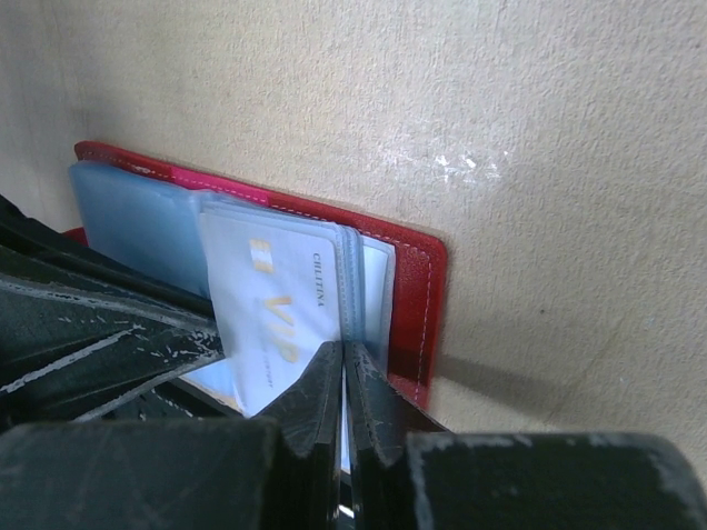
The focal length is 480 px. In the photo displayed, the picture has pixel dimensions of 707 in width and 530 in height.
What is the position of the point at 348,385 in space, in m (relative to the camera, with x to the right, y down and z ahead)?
(-0.001, 0.027, 0.108)

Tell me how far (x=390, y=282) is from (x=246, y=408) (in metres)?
0.089

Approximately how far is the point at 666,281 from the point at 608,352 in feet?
0.075

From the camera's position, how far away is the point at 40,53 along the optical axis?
0.186 meters

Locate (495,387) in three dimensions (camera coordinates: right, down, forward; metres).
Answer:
(0.040, 0.035, 0.136)

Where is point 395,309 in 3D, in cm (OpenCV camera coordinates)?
(1.2, 1.3, 14.1)

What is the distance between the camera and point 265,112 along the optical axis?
137 mm

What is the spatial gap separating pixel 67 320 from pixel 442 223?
0.119 m

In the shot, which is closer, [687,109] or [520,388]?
[687,109]

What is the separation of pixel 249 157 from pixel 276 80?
1.08 inches

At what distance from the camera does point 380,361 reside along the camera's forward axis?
14.9cm

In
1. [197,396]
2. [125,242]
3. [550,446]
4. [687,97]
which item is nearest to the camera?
[550,446]

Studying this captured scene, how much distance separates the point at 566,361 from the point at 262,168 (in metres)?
0.101

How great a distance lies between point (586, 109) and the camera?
0.093 m

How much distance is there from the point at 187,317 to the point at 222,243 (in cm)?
3.1

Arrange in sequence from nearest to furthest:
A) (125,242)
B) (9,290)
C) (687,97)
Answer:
(687,97) → (9,290) → (125,242)

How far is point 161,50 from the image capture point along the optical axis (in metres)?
0.149

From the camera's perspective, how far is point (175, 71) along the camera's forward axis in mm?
150

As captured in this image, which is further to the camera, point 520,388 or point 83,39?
point 83,39

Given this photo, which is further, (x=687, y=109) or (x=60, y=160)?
(x=60, y=160)

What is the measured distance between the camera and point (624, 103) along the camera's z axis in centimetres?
8.9

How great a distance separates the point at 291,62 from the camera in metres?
0.125

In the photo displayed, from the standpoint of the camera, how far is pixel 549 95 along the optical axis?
9.5 cm
